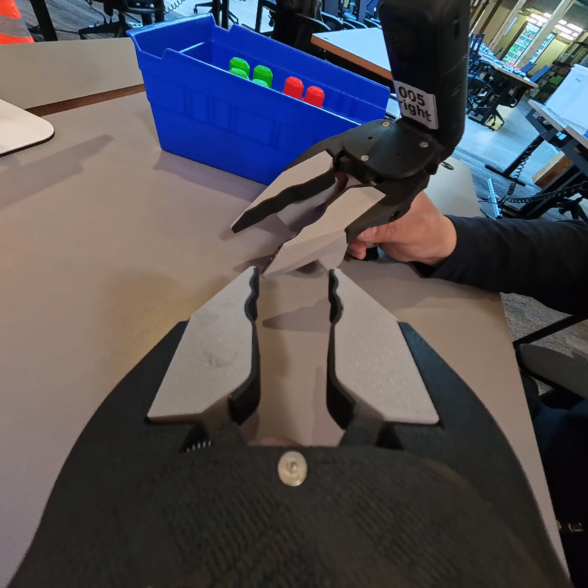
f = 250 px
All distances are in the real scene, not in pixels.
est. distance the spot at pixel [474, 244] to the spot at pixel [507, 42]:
781 centimetres
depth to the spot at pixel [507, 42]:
488 centimetres
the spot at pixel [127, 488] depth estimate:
5 centimetres
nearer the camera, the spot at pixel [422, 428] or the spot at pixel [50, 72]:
The spot at pixel [422, 428]
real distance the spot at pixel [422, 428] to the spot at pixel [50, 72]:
57 centimetres
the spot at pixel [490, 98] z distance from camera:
458 centimetres
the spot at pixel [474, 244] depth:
27 centimetres
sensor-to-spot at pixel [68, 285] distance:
18 centimetres
